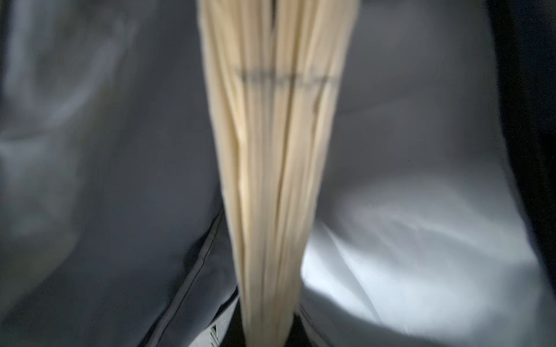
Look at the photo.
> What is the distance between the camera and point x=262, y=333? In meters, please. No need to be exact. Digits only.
0.06
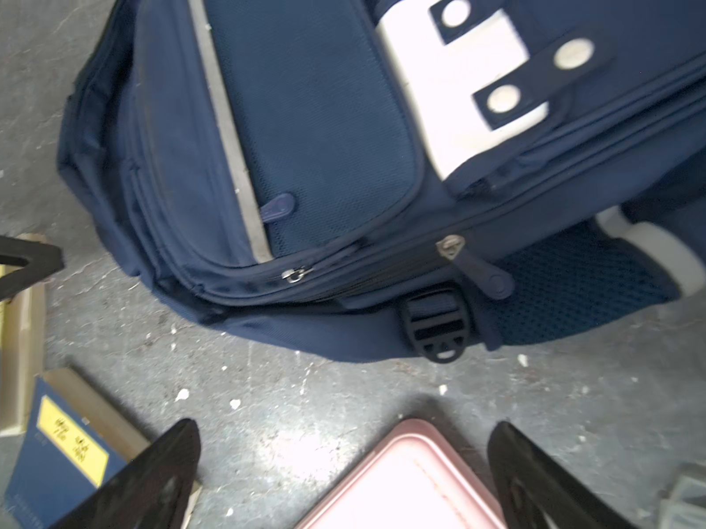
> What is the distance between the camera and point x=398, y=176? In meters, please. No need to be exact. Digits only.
0.16
